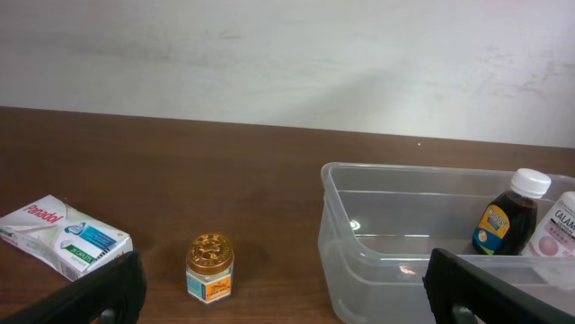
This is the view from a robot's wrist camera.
1. Should the end effector go left or right so it's aligned with the gold lid at (210, 252)?
Left.
2. Robot, how far are your fingertips from the container at (402, 211) in cm?
28.8 centimeters.
3. Is the box at (47, 229) less than 35 centimeters from where the fingers end? Reply YES or NO.
YES.
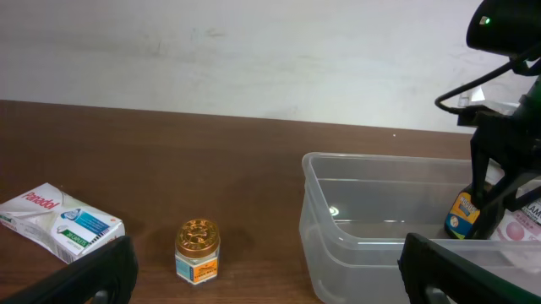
4. Should the end effector go left or right so it's aligned with the box at (72, 228)?
Left.
5. Robot, how far are your fingertips from the gold lid at (198, 236) in cm?
16.9 centimeters.
6. Is the container at (387, 194) less than 20 centimeters from where the fingers end? Reply YES or NO.
NO.
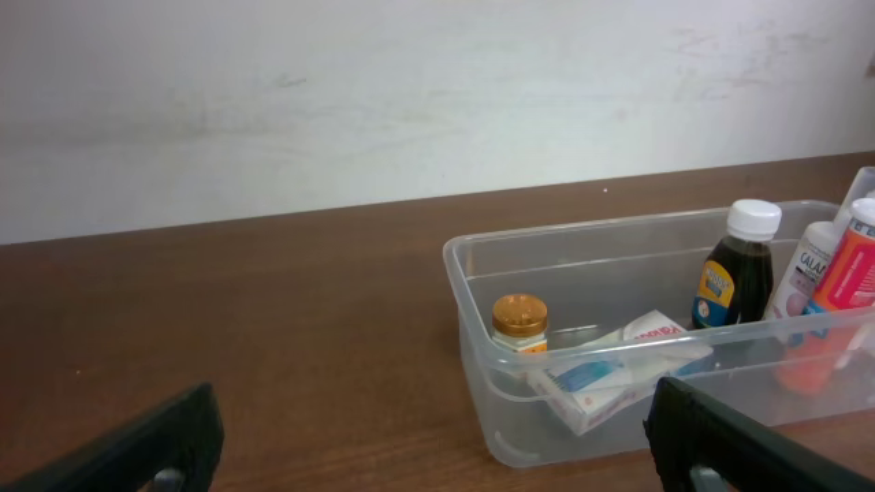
7. Should the end effector go left or right so it's aligned with the white cap at (755, 213)?
Right.
8. Robot, how far are your fingertips from the white bottle at (812, 257) in cm?
35.4 centimeters.
9. Is the dark bottle at (736, 282) less than 80 centimeters from where the fingers end? Reply YES or NO.
YES.
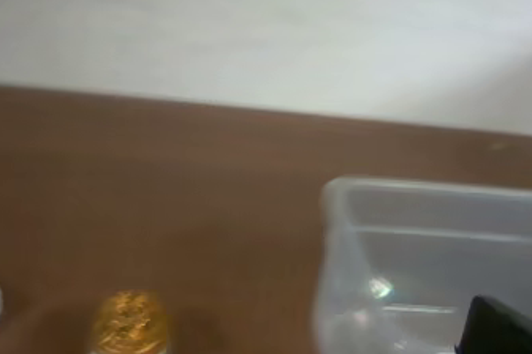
10. Should the end effector go left or right so it's aligned with the gold lid at (130, 323)?
Left.
11. Robot, how far are your fingertips from the container at (433, 245) in cm?
27.6 centimeters.
